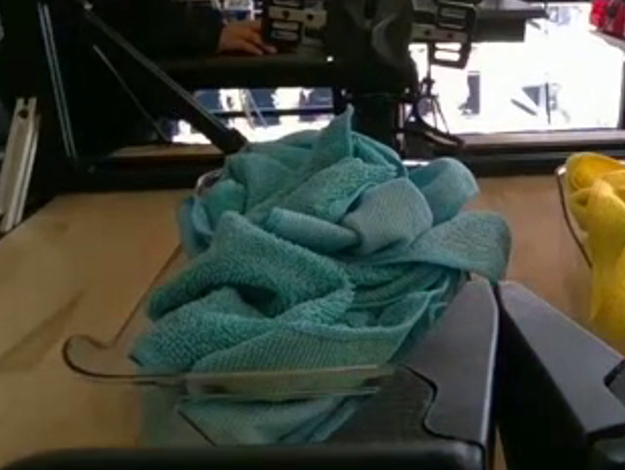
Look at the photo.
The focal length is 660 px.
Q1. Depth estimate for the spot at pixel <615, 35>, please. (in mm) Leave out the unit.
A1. 2626

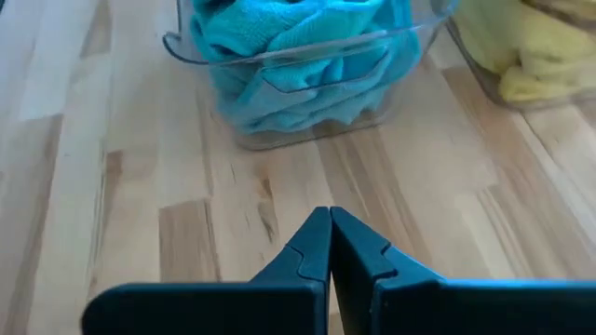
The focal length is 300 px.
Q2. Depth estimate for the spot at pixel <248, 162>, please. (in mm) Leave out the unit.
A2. 249

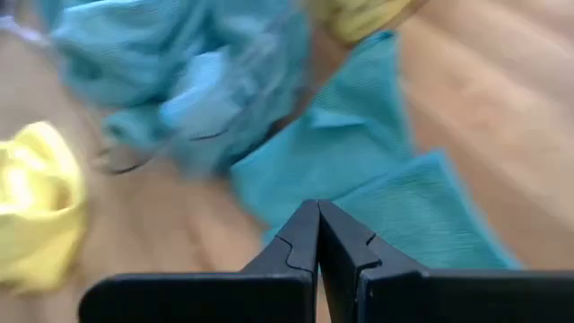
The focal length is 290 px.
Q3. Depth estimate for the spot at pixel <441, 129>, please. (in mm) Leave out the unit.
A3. 219

